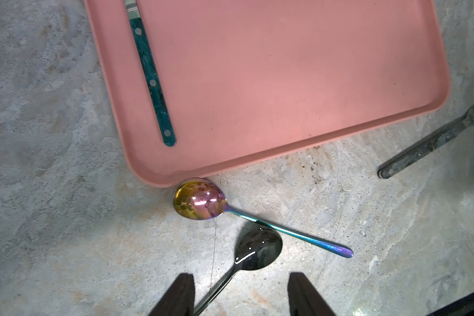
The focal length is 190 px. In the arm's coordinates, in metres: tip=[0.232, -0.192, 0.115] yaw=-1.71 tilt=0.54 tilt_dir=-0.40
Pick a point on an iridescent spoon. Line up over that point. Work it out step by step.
Iridescent spoon: pixel (200, 203)
Where the gripper would land: (225, 229)
Error right in the picture ≈ -0.026 m
Error up in the picture ≈ 0.029 m
Picture right, in the arm's axes = (cos(yaw), sin(yaw)) = (cos(-1.71), sin(-1.71)) = (-0.139, -0.990)
Picture up, in the arm's axes = (-sin(yaw), cos(yaw)) = (0.990, -0.139)
Move = error right × picture right + error up × picture up = -0.026 × (-0.139, -0.990) + 0.029 × (0.990, -0.139) = (0.032, 0.022) m
Target = tip + move = (0.232, -0.192) + (0.032, 0.022) = (0.264, -0.170) m
Distance to move = √(0.032² + 0.022²) = 0.039 m
Lined up to begin with (within 0.02 m)? 0.039 ≥ 0.02, so no
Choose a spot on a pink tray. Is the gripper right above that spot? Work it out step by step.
Pink tray: pixel (281, 76)
Where the gripper would land: (225, 229)
Error right in the picture ≈ 0.062 m
Error up in the picture ≈ 0.157 m
Picture right, in the arm's axes = (cos(yaw), sin(yaw)) = (cos(-1.71), sin(-1.71)) = (-0.139, -0.990)
Picture up, in the arm's axes = (-sin(yaw), cos(yaw)) = (0.990, -0.139)
Move = error right × picture right + error up × picture up = 0.062 × (-0.139, -0.990) + 0.157 × (0.990, -0.139) = (0.147, -0.083) m
Target = tip + move = (0.232, -0.192) + (0.147, -0.083) = (0.379, -0.275) m
Distance to move = √(0.147² + (-0.083)²) = 0.169 m
Lined up (within 0.02 m)? 0.169 ≥ 0.02, so no
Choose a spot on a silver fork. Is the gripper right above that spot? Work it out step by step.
Silver fork: pixel (418, 151)
Where the gripper would land: (225, 229)
Error right in the picture ≈ 0.232 m
Error up in the picture ≈ 0.081 m
Picture right, in the arm's axes = (cos(yaw), sin(yaw)) = (cos(-1.71), sin(-1.71)) = (-0.139, -0.990)
Picture up, in the arm's axes = (-sin(yaw), cos(yaw)) = (0.990, -0.139)
Move = error right × picture right + error up × picture up = 0.232 × (-0.139, -0.990) + 0.081 × (0.990, -0.139) = (0.048, -0.241) m
Target = tip + move = (0.232, -0.192) + (0.048, -0.241) = (0.280, -0.433) m
Distance to move = √(0.048² + (-0.241)²) = 0.246 m
Lined up (within 0.02 m)? 0.246 ≥ 0.02, so no
